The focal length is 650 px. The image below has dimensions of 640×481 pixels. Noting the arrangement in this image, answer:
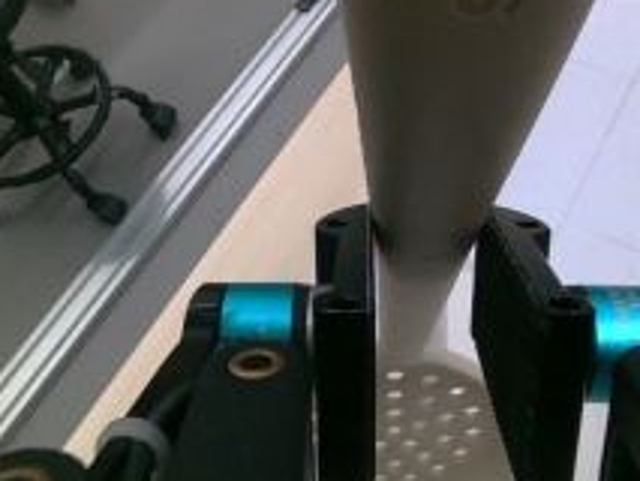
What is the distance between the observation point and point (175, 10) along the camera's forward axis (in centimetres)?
150.8

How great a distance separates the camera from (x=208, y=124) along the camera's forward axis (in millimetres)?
1338

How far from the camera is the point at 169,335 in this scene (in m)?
0.461

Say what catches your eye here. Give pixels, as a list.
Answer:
- beige slotted spoon [479,49]

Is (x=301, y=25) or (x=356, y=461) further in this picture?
(x=301, y=25)

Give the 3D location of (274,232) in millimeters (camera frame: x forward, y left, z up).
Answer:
(479, 32, 6)

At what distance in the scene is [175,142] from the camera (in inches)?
52.79

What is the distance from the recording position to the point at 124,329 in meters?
1.169

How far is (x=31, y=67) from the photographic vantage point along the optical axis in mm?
1307

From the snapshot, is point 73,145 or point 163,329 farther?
point 73,145

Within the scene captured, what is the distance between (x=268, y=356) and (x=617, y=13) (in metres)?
0.535

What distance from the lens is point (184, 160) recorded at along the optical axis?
51.57 inches

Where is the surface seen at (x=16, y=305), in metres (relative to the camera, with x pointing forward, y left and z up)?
(1.229, 0.551, -0.117)

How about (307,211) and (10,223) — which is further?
(10,223)

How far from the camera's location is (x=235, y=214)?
500mm

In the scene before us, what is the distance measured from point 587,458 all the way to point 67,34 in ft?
4.936

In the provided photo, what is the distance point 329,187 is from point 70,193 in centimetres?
97.7

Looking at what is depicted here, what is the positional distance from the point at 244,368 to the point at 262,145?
1248 millimetres
